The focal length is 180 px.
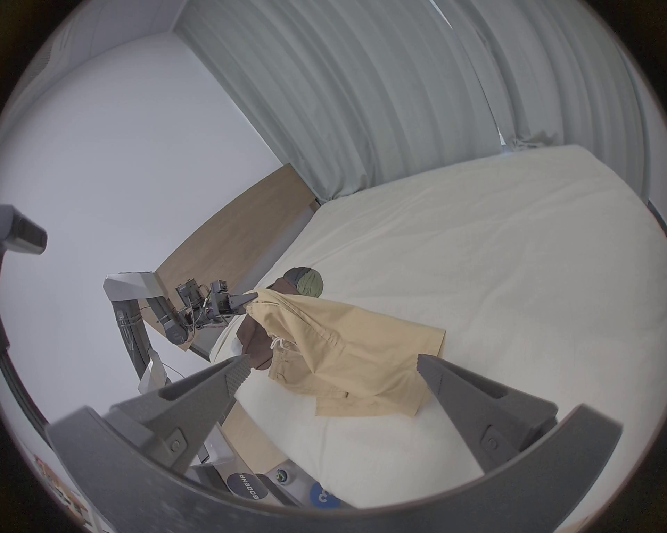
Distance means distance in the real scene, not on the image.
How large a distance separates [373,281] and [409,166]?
3.119 feet

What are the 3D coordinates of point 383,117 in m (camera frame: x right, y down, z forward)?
(0.306, -0.909, 0.879)

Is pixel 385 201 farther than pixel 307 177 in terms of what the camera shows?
No

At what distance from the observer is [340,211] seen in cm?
119.9

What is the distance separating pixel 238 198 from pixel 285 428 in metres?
1.223

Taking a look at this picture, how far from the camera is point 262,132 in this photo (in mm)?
1210

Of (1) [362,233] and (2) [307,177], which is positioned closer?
(1) [362,233]

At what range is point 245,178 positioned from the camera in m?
1.172

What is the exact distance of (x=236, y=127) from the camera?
3.615 feet

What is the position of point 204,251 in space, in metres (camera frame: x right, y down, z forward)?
(-0.732, -0.093, 0.894)

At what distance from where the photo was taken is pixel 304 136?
1171 mm

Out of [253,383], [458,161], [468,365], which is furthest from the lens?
[458,161]

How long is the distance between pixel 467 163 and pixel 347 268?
93.6 cm

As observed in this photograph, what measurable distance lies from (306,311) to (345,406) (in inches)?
9.23

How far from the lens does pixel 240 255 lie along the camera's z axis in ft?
3.441

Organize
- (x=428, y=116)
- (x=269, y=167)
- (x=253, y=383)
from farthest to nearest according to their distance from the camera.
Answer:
(x=269, y=167) > (x=428, y=116) > (x=253, y=383)

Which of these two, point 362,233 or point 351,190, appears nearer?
point 362,233

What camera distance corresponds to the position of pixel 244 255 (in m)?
1.065

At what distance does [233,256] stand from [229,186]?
0.506 m

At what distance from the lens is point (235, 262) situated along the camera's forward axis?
101.6 centimetres

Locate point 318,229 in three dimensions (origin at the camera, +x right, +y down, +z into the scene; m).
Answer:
(-0.099, -0.251, 1.174)

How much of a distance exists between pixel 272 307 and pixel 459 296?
434 mm

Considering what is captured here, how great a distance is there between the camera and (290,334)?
397 millimetres
